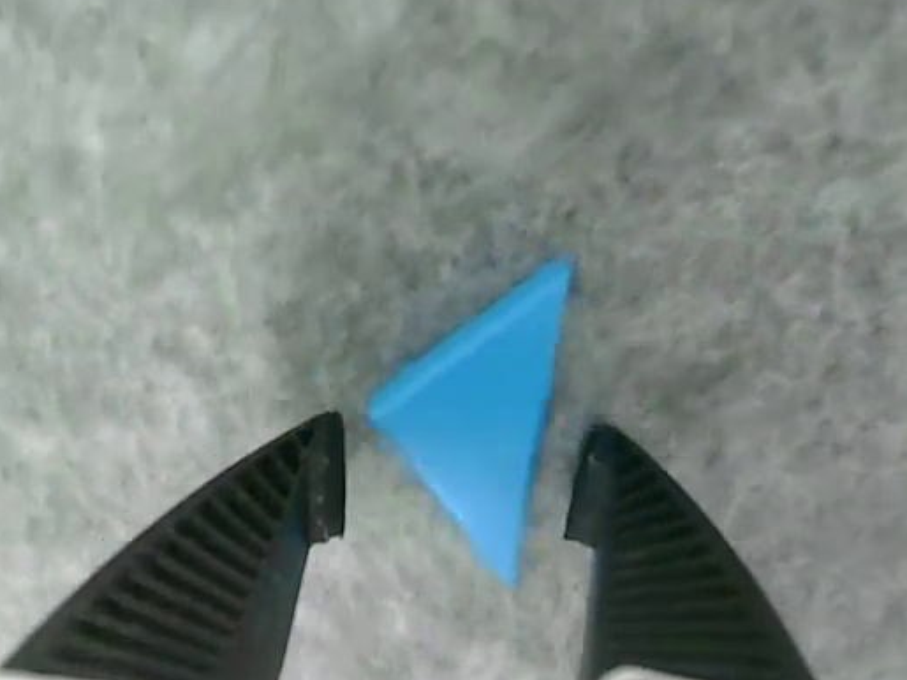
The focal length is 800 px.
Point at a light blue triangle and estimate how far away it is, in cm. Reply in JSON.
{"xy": [479, 413], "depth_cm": 11.0}
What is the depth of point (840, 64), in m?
0.098
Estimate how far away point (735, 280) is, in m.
0.107
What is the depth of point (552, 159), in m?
0.104
